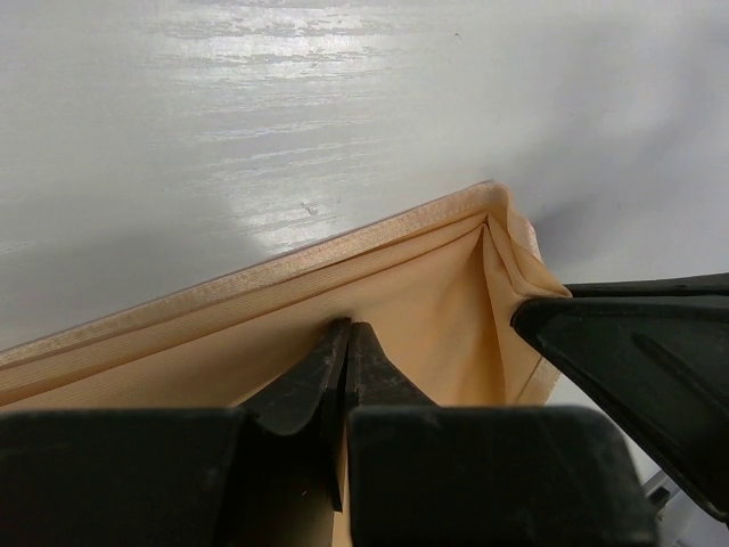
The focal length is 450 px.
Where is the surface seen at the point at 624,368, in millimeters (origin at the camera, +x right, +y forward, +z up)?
(79, 136, -27)

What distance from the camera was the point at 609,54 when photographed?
0.566ft

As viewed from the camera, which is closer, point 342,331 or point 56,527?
point 56,527

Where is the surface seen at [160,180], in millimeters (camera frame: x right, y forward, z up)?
(-49, 104, 23)

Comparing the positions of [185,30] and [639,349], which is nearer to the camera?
[185,30]

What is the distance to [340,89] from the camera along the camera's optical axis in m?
0.119

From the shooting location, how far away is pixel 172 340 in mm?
117

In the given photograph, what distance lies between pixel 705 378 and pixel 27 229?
178 millimetres

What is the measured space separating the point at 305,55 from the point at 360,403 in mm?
86

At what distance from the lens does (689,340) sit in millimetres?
127

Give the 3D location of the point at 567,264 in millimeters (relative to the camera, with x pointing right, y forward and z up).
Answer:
(98, 218, 7)

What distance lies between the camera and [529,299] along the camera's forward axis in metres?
0.151

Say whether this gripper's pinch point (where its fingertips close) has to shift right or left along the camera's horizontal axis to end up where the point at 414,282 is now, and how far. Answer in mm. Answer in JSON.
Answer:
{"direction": "right", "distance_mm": 22}

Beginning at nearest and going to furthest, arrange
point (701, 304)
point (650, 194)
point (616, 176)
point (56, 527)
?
point (56, 527), point (701, 304), point (616, 176), point (650, 194)

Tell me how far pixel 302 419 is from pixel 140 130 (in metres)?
0.074

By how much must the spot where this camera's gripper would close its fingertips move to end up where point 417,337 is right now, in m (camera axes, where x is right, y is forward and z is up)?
(0.025, 0.020, -0.006)

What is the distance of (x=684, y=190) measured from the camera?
25.6cm

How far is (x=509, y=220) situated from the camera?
0.156m

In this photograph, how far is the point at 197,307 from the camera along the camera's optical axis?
119mm

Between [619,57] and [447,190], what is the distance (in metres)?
0.096

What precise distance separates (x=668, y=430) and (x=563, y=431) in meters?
0.133

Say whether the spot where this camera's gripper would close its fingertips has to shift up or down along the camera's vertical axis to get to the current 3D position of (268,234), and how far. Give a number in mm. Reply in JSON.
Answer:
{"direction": "up", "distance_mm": 29}

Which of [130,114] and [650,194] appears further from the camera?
[650,194]

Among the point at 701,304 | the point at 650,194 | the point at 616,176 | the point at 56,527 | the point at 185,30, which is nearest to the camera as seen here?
the point at 56,527

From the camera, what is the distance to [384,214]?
0.473 ft

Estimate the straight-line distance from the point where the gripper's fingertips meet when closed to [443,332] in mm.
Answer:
45

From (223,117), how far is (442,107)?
69 millimetres
